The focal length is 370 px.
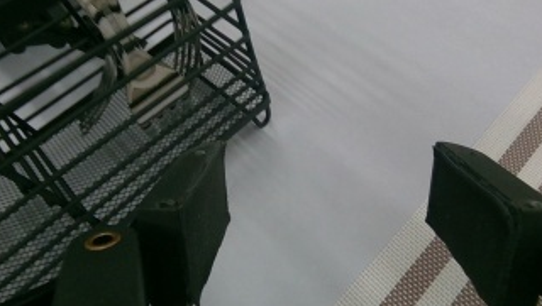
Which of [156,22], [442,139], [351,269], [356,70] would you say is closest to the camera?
[351,269]

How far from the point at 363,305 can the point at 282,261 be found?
4.2cm

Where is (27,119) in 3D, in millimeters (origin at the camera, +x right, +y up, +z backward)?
(-152, 21, -241)

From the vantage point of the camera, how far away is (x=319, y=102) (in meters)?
0.22

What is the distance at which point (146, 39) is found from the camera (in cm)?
26.1

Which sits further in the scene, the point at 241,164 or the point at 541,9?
the point at 541,9

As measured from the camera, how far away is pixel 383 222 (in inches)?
7.08

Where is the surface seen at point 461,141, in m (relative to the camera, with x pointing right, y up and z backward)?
(0.105, 0.006, -0.194)

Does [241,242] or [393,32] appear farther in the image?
[393,32]

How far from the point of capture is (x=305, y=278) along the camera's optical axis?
0.568 feet

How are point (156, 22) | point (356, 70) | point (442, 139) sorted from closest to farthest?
point (442, 139) < point (356, 70) < point (156, 22)

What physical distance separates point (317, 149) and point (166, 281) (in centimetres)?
14.2

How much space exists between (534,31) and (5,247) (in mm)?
336

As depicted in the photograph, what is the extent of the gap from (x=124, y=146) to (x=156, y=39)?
92 mm

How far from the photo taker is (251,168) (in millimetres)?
205

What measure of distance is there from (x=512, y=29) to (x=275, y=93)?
0.16 meters

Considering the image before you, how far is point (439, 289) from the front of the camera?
16.1 cm

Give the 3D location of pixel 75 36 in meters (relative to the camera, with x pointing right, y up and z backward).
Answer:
(-0.115, 0.069, -0.225)

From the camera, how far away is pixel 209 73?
232 millimetres

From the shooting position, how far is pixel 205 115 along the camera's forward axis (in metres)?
0.20

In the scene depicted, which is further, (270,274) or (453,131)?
(453,131)

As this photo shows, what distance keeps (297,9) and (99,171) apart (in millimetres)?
170

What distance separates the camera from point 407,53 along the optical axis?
229 mm
